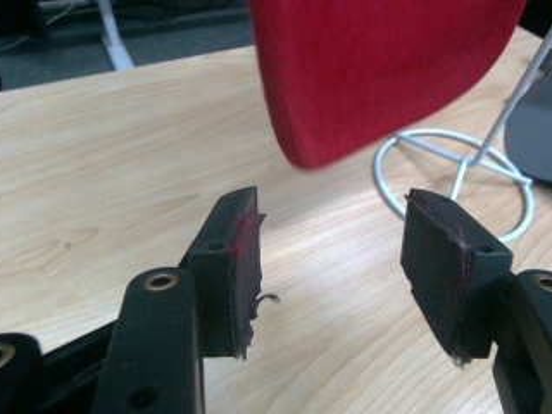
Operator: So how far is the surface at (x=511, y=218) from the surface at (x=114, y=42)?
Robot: 160.5 centimeters
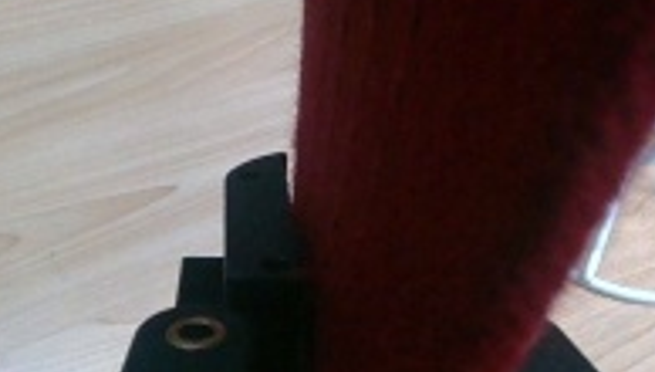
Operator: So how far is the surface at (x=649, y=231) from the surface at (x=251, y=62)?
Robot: 21.6 centimeters
